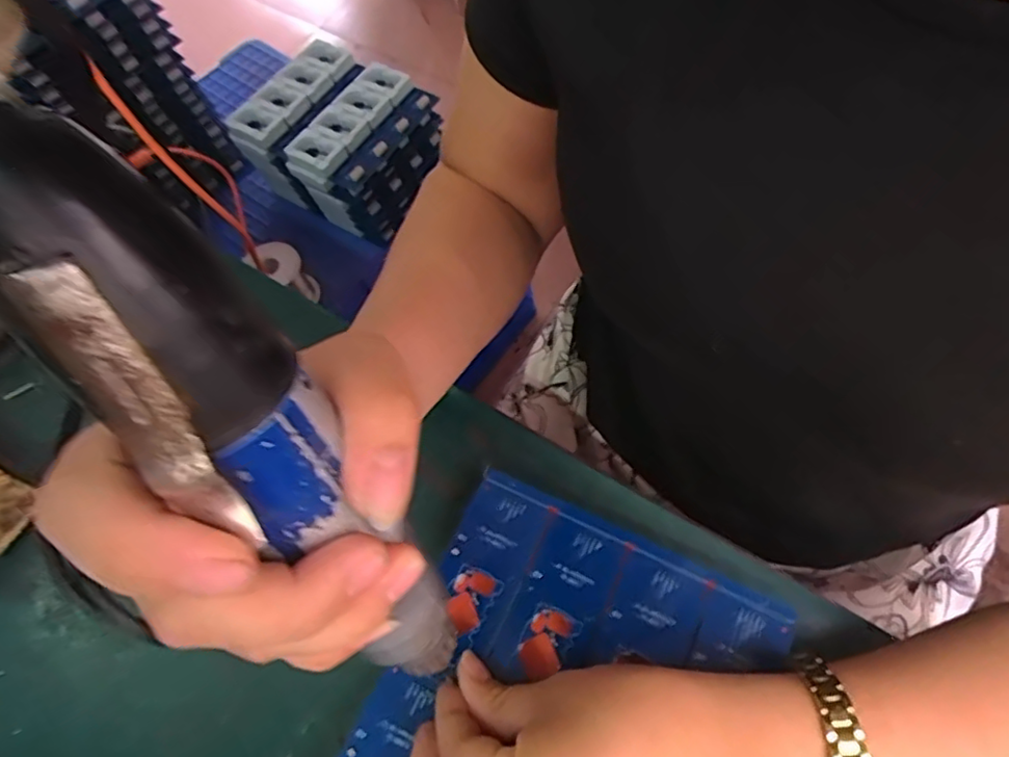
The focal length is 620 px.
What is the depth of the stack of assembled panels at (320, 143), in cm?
77.3
